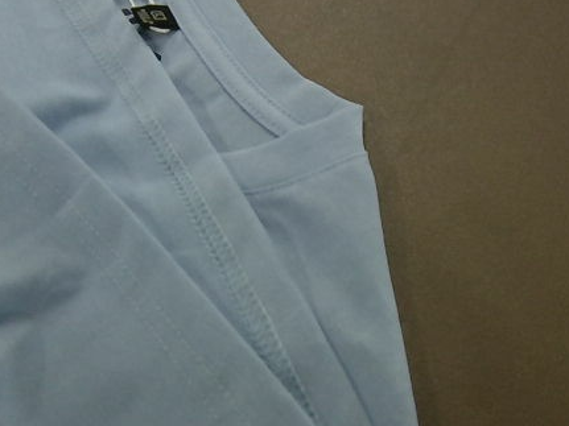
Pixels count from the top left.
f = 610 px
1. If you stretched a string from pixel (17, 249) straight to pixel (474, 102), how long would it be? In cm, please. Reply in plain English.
I'd say 16.0 cm.
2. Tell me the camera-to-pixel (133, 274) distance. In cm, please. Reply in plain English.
Its depth is about 19.5 cm.
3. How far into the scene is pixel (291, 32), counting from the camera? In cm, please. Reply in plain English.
Close to 23.5 cm.
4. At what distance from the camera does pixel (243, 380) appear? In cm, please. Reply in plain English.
Estimated at 17.6 cm.
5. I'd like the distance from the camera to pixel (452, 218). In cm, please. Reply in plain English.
Depth: 19.0 cm.
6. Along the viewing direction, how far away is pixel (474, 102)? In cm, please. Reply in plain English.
20.7 cm.
